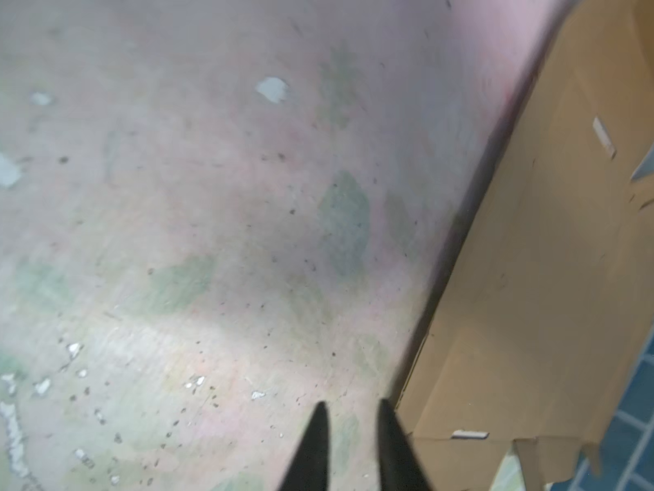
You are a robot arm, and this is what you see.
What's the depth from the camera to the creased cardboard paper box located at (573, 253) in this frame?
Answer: 26.5 centimetres
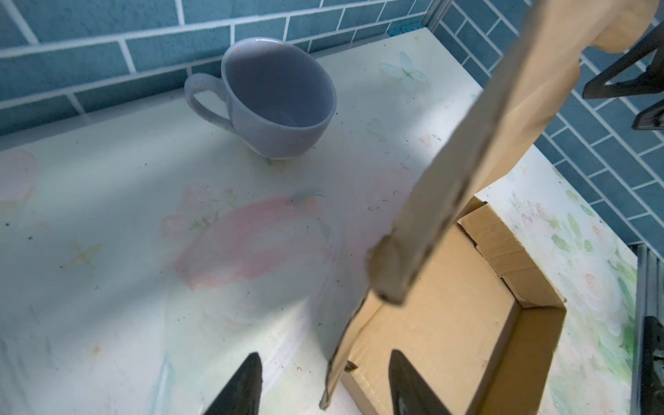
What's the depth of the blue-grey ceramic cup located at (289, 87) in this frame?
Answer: 29.3 centimetres
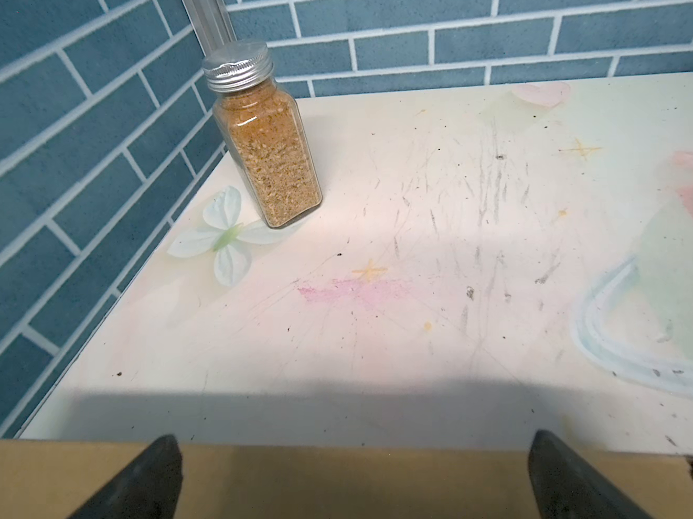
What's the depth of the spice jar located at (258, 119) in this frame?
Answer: 22.8 centimetres
